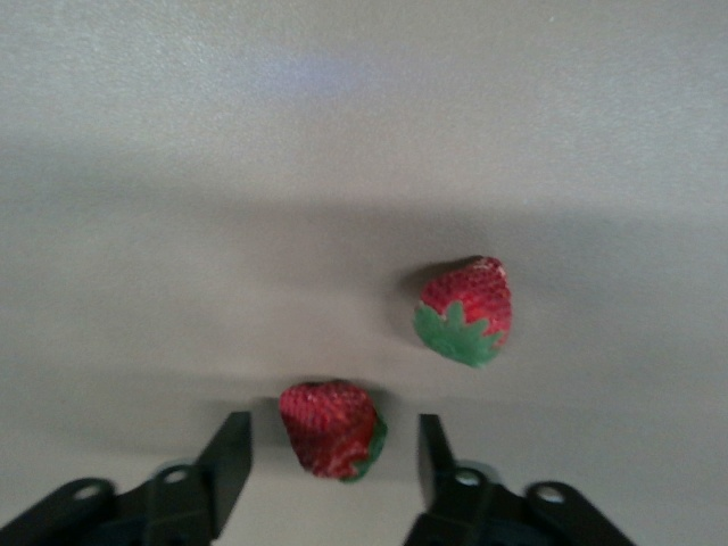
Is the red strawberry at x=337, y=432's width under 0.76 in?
nope
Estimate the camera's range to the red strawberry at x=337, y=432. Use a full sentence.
The range from the camera to the red strawberry at x=337, y=432 is 147 mm.
